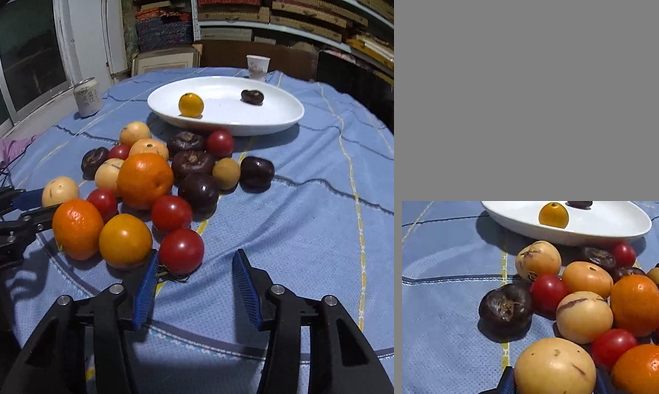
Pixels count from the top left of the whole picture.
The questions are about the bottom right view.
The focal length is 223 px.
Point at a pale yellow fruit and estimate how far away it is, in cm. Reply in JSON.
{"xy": [556, 375], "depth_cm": 9.9}
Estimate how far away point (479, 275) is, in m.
0.210
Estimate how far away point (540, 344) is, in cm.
11.2
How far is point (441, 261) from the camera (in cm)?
22.1
